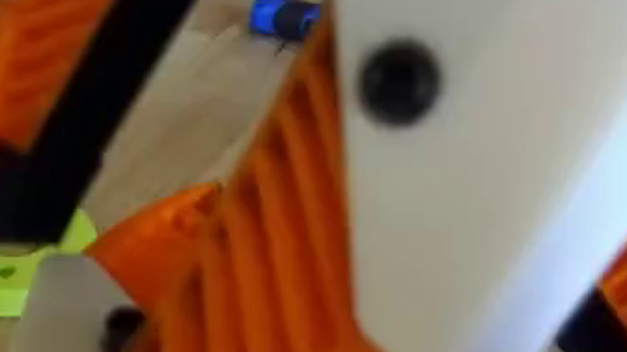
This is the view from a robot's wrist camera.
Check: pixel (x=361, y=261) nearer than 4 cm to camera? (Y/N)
N.
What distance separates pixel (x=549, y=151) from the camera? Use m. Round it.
0.08
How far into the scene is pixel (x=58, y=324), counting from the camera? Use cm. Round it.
13
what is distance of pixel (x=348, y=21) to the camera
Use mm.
96
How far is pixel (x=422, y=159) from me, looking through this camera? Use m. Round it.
0.09
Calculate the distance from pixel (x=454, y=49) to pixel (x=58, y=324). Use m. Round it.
0.09
